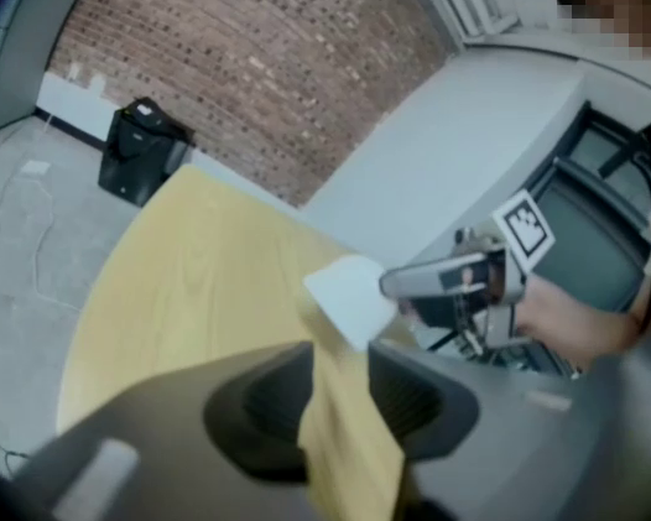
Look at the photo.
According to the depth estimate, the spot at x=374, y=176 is 117.6 centimeters from the camera.
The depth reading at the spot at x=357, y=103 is 117.3 centimeters.
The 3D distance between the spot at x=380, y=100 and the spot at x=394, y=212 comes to 105.9 centimeters.
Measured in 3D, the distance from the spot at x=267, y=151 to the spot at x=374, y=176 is 83.7 centimeters.
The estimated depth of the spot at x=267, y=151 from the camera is 129.3 centimeters.
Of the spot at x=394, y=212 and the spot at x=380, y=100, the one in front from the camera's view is the spot at x=394, y=212.
